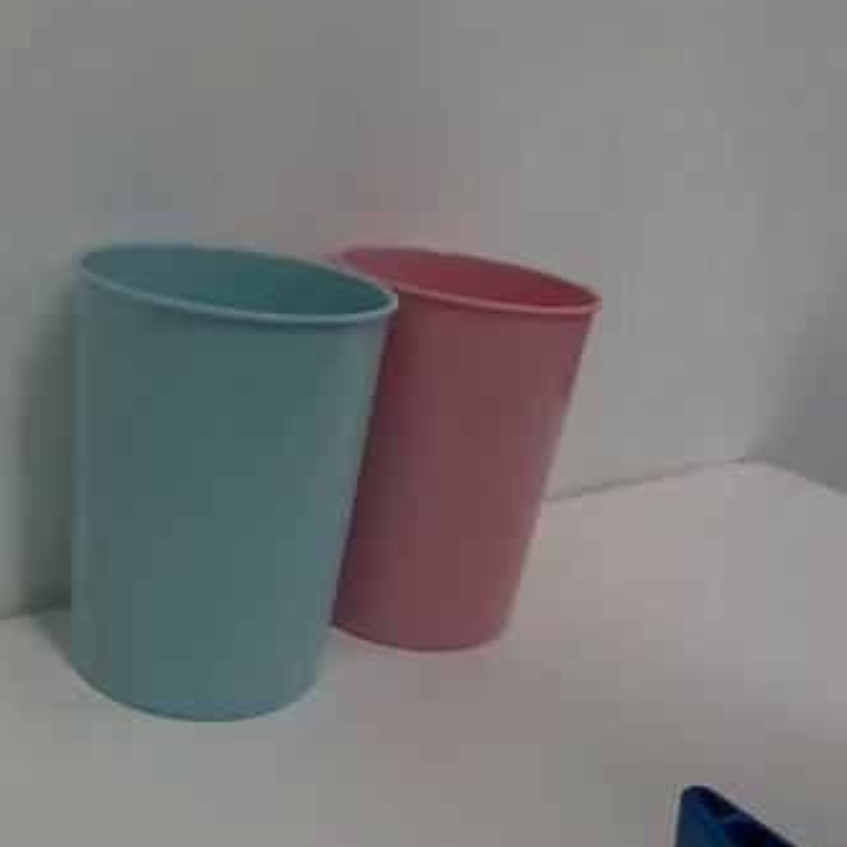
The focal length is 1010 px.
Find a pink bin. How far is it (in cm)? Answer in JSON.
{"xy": [463, 452], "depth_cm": 57.9}
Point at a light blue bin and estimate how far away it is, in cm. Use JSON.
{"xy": [218, 488], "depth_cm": 48.2}
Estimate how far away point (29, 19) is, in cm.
47.5
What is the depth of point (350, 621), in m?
0.64
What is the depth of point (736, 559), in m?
0.84
